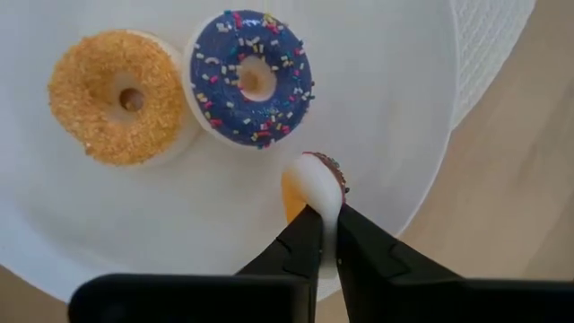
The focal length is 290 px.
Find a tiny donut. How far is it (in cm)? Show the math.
Pixel: (246, 75)
Endpoints: (199, 30), (295, 126)
Size in pixels = sqrt((295 - 199)^2 + (126 - 30)^2) = 136 px
Actual size: about 4.5 cm
Distance from the camera = focal length * actual size / size in pixels = 290 * 4.5 / 136 = 9.6 cm
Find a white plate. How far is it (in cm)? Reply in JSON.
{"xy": [184, 216], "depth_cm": 12.7}
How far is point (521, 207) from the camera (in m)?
0.185
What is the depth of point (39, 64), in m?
0.106
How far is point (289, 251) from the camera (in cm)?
6.6
